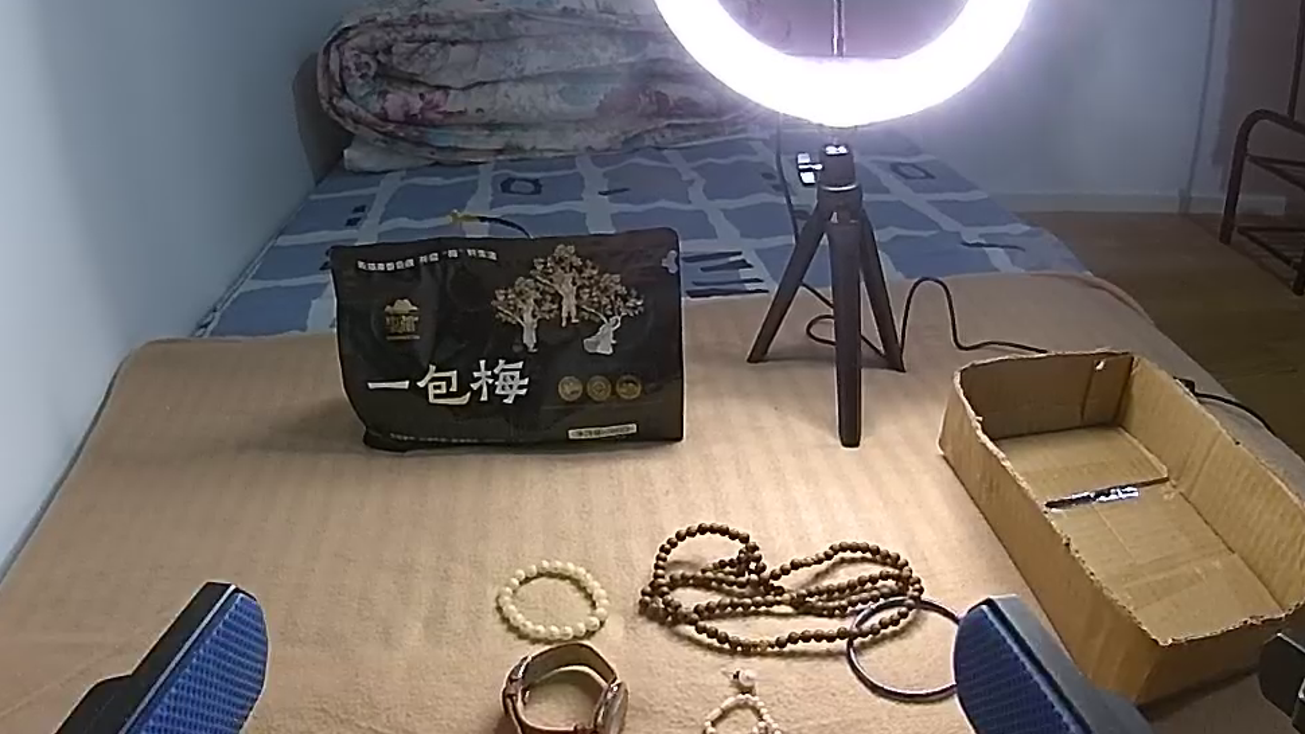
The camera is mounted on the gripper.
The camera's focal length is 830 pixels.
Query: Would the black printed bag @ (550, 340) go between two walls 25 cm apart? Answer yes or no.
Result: yes
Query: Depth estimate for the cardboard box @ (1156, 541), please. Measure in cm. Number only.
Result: 42.7
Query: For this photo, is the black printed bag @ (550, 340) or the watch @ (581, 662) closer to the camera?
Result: watch
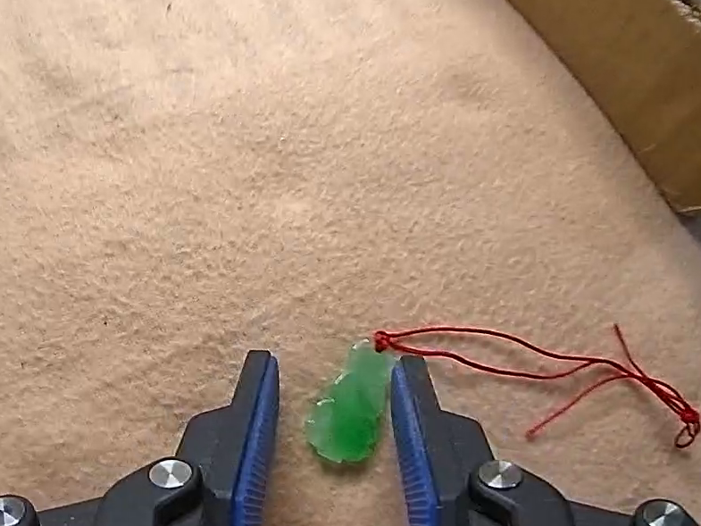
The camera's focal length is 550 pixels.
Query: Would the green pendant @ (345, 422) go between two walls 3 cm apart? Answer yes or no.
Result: yes
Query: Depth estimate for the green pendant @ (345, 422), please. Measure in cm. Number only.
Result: 12.6
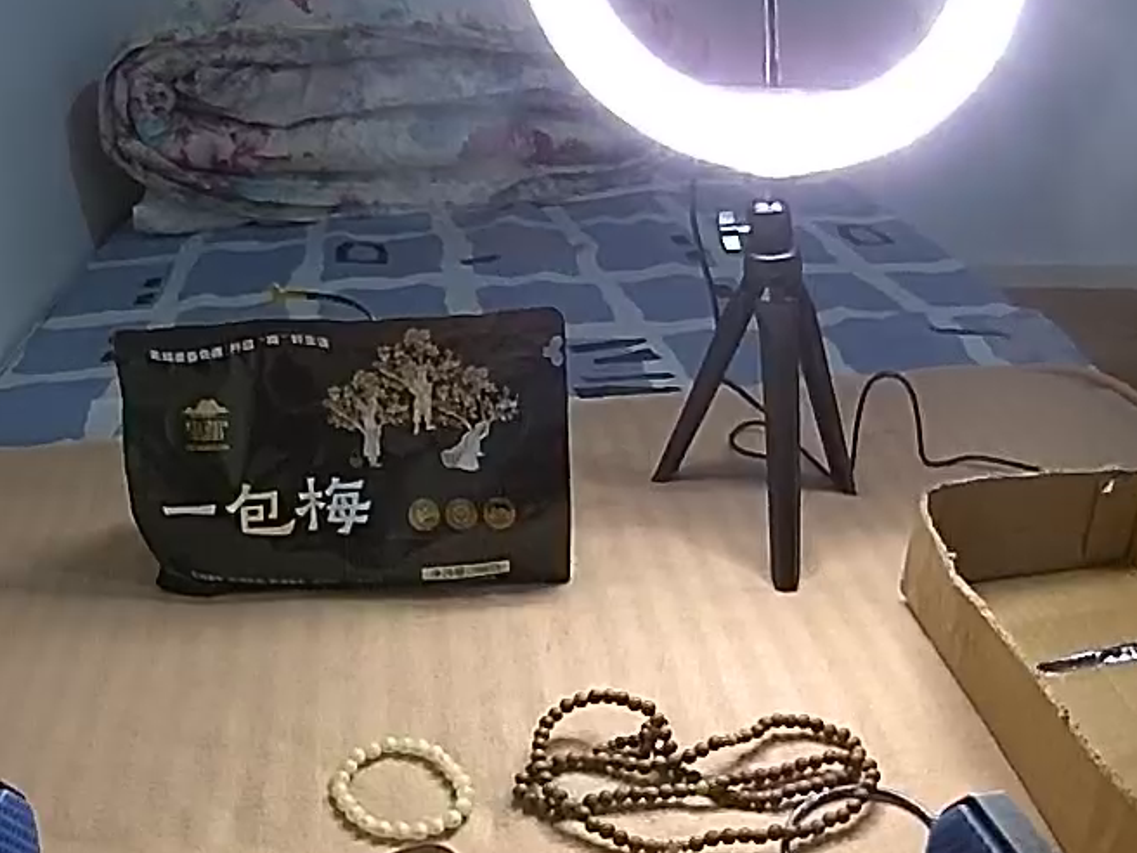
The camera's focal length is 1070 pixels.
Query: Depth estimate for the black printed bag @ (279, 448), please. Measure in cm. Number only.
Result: 54.9
